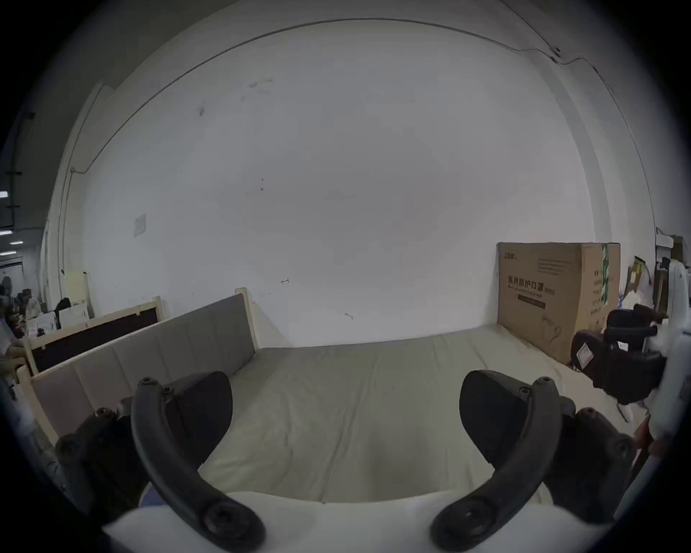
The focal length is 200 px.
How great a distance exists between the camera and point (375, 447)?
1.341 ft

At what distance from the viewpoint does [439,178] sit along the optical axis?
95.2 centimetres

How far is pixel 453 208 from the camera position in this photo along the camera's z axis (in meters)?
0.97

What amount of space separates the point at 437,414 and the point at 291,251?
98.0 cm

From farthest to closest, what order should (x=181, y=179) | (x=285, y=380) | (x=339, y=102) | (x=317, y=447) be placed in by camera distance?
(x=181, y=179), (x=339, y=102), (x=285, y=380), (x=317, y=447)

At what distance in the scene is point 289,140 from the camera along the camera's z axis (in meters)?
0.98

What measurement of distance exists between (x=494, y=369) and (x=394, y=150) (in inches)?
45.18

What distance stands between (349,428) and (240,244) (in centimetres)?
106.5

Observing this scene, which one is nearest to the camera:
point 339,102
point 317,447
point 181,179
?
point 317,447

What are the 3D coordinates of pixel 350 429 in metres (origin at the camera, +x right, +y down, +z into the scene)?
(0.013, 0.439, 0.487)

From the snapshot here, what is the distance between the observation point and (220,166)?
1.03m

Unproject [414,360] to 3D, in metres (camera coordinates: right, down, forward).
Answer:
(0.307, 0.370, 0.837)

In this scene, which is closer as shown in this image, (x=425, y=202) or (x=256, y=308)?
(x=425, y=202)

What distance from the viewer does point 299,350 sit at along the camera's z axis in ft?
3.54

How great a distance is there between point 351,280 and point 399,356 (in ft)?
1.49

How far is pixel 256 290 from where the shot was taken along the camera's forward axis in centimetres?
110.7

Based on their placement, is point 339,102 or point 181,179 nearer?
point 339,102

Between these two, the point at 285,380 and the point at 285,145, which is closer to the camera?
the point at 285,380

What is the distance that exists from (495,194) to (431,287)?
2.268ft

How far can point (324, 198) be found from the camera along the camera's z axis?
101.7cm

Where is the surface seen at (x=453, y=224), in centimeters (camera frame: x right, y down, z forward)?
(58.1, -28.7, 98.5)

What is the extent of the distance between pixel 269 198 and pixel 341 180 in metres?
0.41

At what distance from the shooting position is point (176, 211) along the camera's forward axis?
108.5 centimetres
